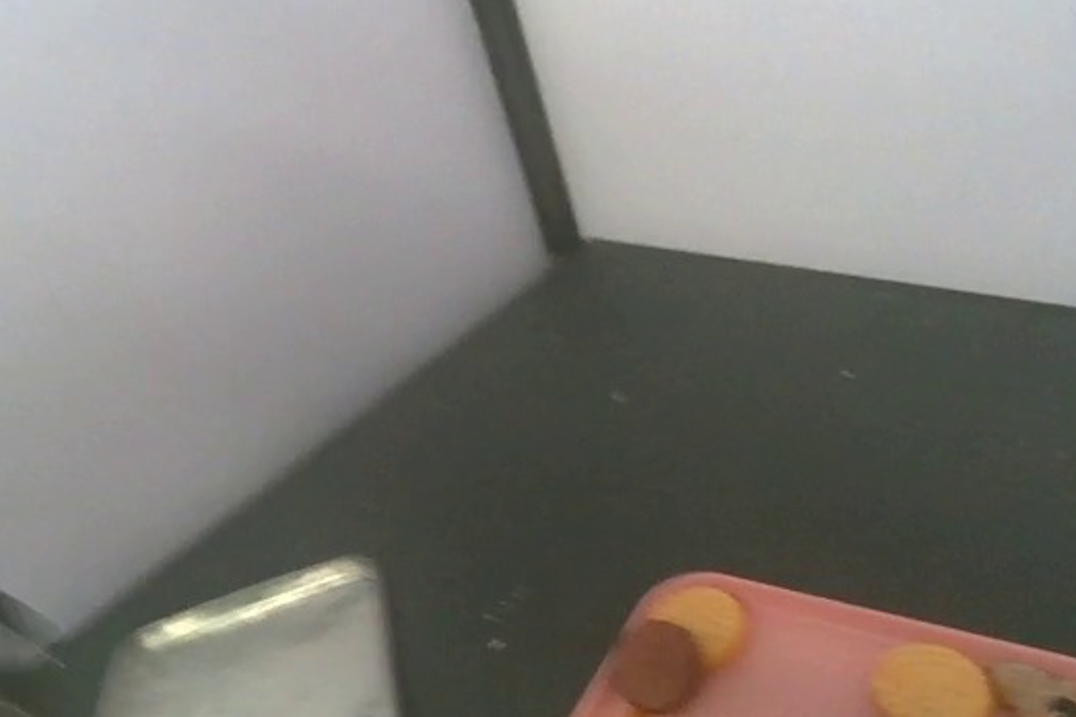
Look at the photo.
the dark brown cookie @ (658, 662), width
Round it.
~4 centimetres

I'd like to know the distance between the pink tray @ (792, 693) and the orange cookie @ (932, 683). Round it.
~6 centimetres

